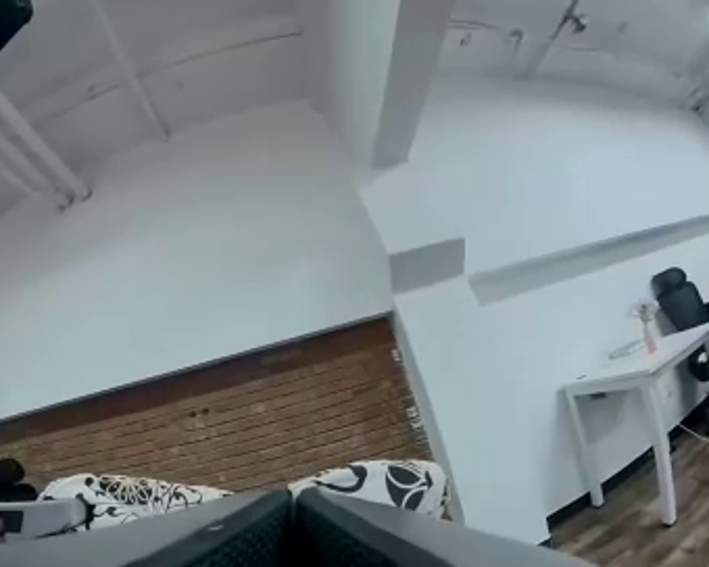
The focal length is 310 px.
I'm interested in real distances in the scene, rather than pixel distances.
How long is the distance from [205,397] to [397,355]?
3.487 feet

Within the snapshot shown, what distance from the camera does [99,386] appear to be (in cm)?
125.9

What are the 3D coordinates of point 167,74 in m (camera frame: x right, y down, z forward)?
(-1.126, -1.414, 1.679)

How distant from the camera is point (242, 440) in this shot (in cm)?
139.1

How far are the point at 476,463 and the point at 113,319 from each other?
2.029 meters

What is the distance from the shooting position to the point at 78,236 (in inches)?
63.44

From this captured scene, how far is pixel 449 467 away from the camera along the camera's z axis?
1.298 meters

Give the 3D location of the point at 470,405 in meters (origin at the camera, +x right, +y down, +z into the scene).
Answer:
(0.567, 0.561, 1.414)

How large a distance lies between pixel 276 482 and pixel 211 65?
2551mm

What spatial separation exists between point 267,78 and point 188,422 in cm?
230.9

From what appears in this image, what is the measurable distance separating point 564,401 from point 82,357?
280.6 cm

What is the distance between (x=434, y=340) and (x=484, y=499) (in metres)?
0.796

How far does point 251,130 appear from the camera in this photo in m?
2.083

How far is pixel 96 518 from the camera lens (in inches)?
6.58

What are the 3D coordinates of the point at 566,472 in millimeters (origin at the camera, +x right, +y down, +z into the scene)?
(1271, 1016, 1491)

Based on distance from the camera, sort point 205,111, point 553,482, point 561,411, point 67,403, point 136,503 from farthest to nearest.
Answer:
point 205,111 → point 561,411 → point 553,482 → point 67,403 → point 136,503

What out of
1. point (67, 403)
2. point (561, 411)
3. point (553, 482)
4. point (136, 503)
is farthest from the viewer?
point (561, 411)

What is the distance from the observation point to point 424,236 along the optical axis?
5.140 ft

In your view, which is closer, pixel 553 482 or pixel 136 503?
pixel 136 503

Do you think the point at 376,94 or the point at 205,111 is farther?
the point at 205,111

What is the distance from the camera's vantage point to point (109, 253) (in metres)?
1.583

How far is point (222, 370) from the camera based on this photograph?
60.14 inches

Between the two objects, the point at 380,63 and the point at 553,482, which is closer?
the point at 380,63
